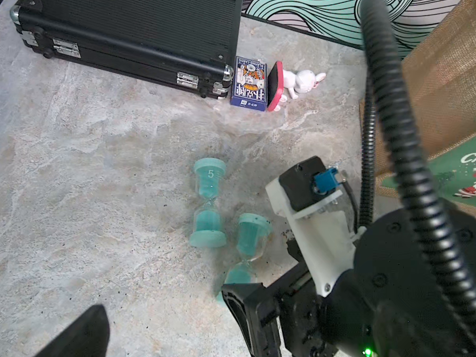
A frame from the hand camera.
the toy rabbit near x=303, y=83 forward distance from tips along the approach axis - 0.405m.
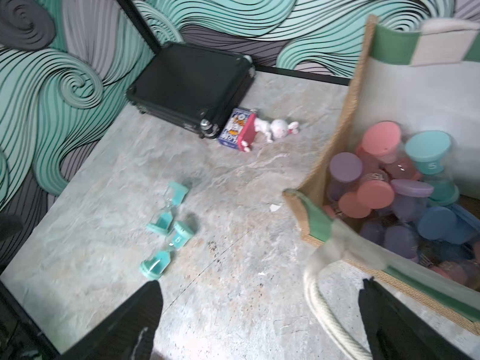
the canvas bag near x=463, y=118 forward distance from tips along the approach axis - 0.146m.
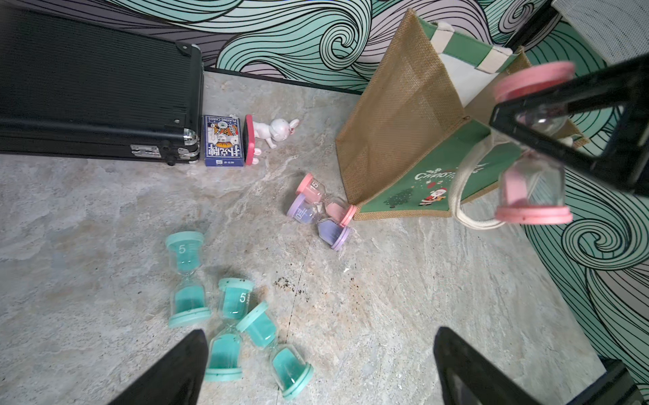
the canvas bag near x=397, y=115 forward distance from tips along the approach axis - 0.280m.
